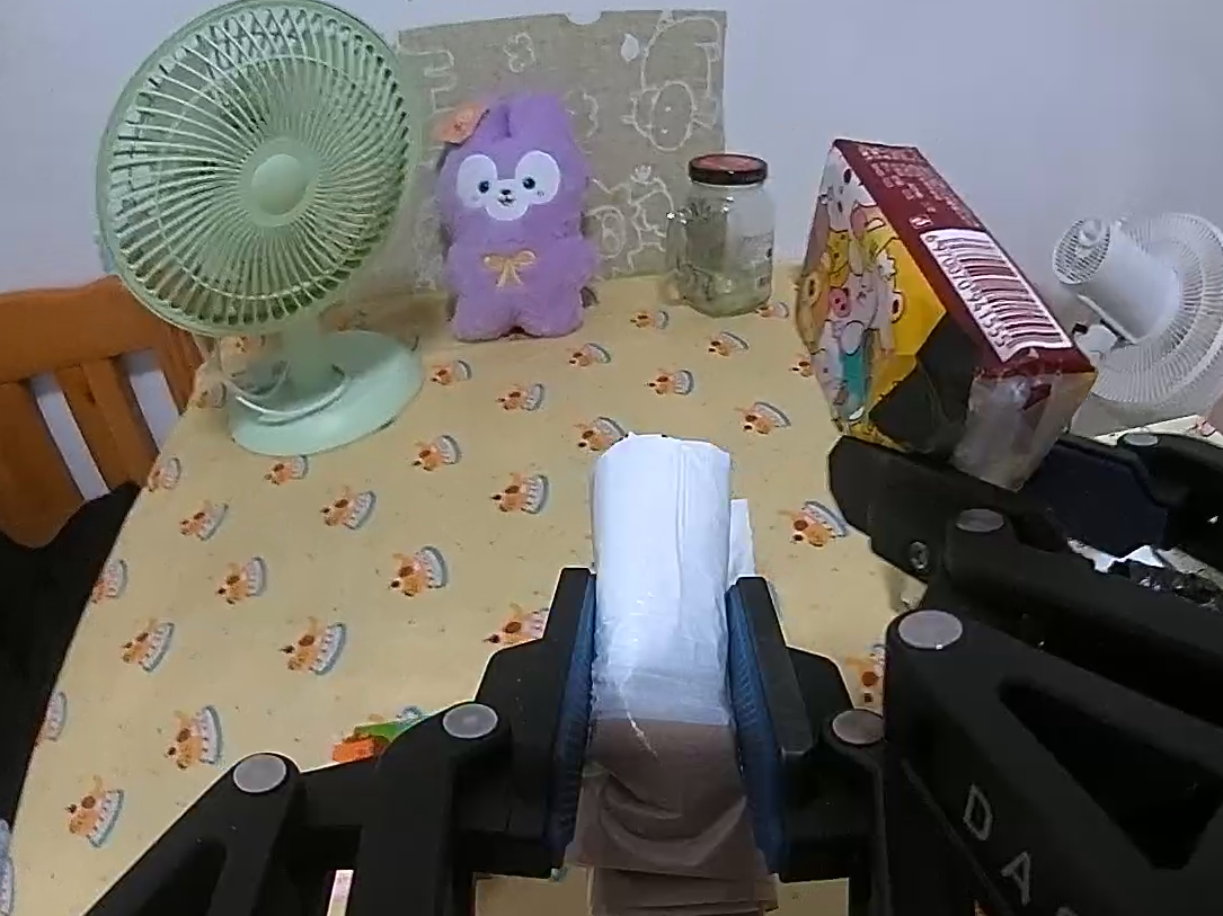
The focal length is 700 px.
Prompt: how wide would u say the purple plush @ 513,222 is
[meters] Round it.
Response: 0.13

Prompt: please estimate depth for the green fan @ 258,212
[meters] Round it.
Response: 0.34

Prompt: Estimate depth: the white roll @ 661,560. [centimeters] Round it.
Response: 11

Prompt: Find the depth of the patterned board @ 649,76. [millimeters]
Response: 626

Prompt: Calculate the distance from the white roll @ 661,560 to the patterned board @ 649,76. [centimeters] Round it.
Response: 62

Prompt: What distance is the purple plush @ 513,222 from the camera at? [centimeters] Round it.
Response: 57

